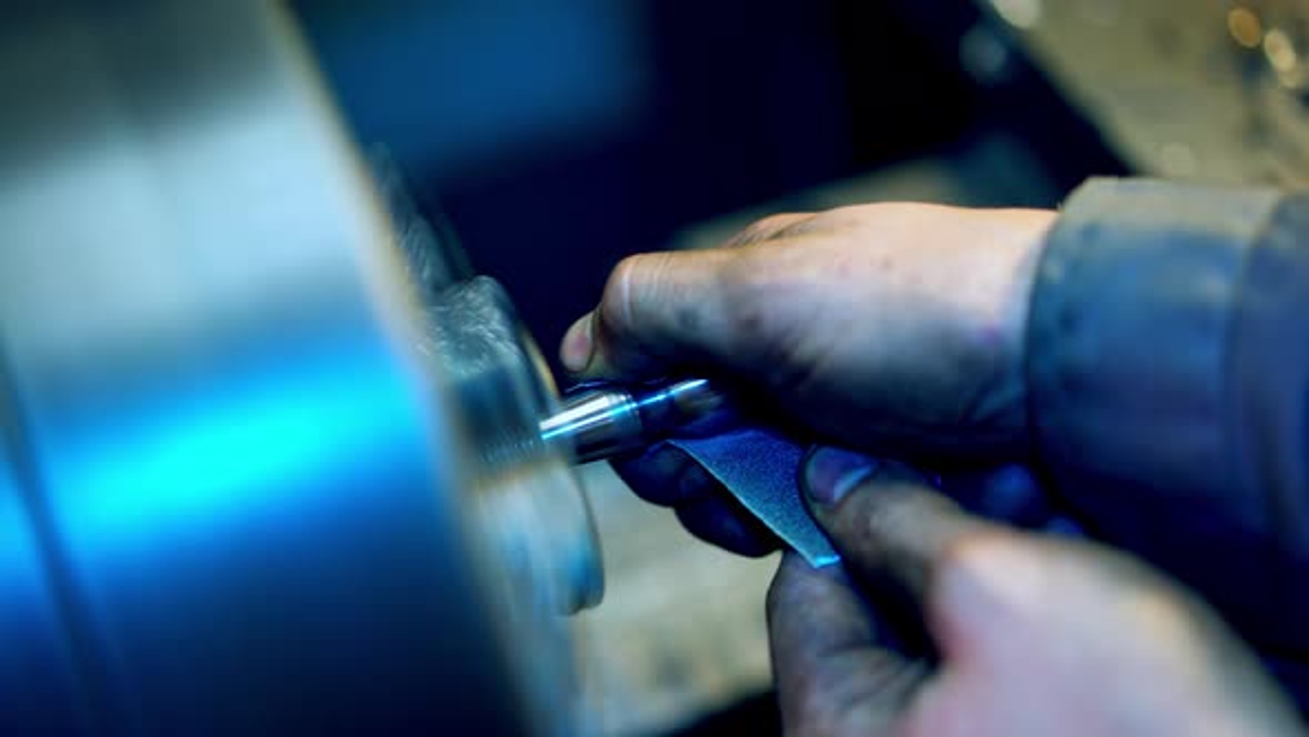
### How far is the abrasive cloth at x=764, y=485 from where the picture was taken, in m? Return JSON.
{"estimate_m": 0.532}

